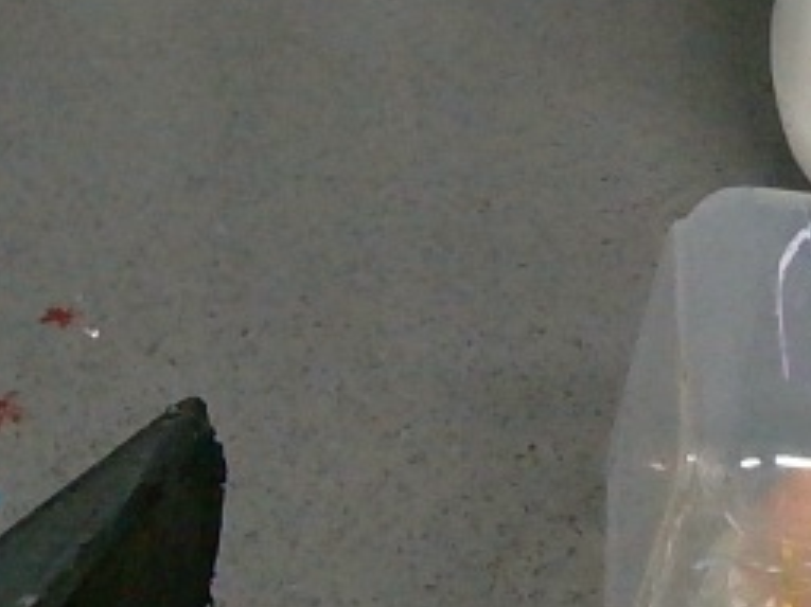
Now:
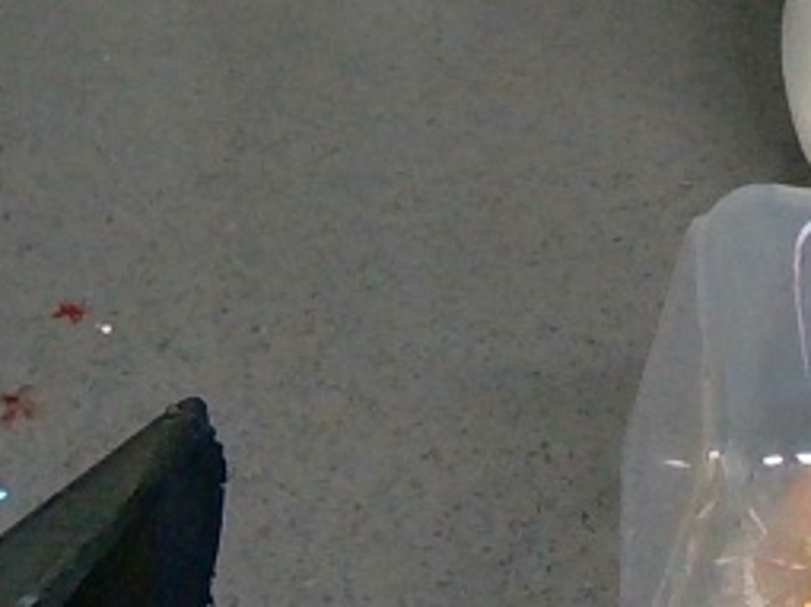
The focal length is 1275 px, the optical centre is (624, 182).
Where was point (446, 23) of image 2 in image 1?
[436, 25]
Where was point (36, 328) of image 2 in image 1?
[24, 334]
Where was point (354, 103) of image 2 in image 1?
[344, 105]
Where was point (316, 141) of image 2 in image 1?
[305, 144]
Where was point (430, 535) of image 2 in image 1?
[418, 538]
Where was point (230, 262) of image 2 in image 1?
[219, 265]
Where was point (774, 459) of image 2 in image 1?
[751, 462]
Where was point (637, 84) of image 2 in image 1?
[627, 85]
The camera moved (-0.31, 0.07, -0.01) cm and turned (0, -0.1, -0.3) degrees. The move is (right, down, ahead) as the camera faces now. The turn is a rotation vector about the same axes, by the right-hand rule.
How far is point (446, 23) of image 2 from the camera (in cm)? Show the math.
In image 1: (436, 25)
Lens distortion: small
With the camera's turn undone = (436, 25) rotated by (0, 0.1, 0.3) degrees = (439, 24)
Shift in x = 439 − 446 = -7 px, too small to triangulate
Depth ≈ 66.3 cm
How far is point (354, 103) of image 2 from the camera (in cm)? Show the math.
In image 1: (344, 105)
Lens distortion: small
With the camera's turn undone = (344, 105) rotated by (0, 0.1, 0.3) degrees = (347, 104)
Shift in x = 347 − 354 = -7 px, too small to triangulate
Depth ≈ 58.5 cm
